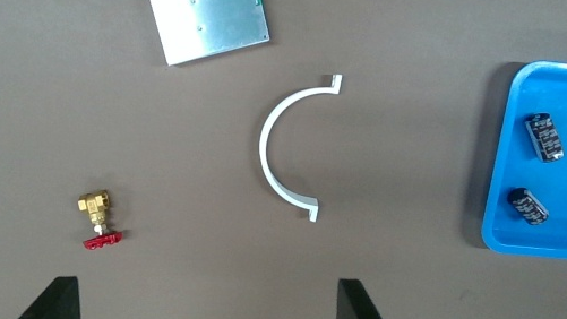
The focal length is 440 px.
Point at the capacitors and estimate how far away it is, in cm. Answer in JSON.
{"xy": [546, 136], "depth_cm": 57.4}
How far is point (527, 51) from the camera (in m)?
0.584
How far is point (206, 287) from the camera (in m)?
0.636
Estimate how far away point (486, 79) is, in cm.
59.0
